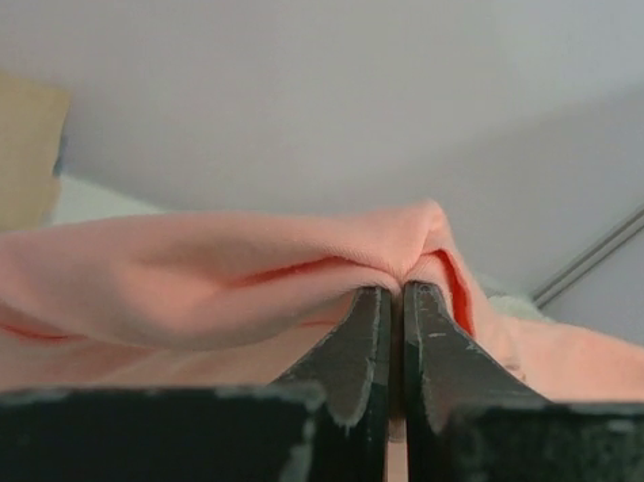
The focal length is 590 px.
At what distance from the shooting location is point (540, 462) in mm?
31

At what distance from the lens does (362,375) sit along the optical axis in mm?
83

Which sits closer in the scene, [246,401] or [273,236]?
[246,401]

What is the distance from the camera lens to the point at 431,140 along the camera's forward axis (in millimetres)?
825

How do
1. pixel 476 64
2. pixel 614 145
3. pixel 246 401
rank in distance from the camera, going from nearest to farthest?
pixel 246 401 → pixel 476 64 → pixel 614 145

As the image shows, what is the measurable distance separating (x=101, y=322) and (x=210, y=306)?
28mm

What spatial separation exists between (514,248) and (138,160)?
0.630 m

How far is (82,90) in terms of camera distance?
715 mm

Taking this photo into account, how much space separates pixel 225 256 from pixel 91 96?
25.48 inches

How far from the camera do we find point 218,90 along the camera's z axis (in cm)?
73.3

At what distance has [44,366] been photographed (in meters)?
0.178

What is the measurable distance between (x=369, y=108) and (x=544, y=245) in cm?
46.0

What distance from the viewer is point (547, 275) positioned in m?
1.087

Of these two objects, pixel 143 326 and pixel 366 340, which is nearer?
pixel 366 340

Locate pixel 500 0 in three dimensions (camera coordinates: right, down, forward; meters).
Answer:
(0.219, -0.296, 0.683)

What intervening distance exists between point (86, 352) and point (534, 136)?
2.599ft

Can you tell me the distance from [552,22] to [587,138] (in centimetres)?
22.4

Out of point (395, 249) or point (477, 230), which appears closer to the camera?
point (395, 249)

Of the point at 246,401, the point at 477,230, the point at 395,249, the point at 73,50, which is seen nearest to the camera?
the point at 246,401

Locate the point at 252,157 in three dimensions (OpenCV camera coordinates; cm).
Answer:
(-9.0, -11.3, 81.0)

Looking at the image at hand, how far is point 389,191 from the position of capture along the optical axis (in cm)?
88.4

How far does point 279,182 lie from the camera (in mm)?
847

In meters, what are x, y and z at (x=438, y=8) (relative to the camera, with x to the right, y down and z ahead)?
(0.141, -0.281, 0.684)
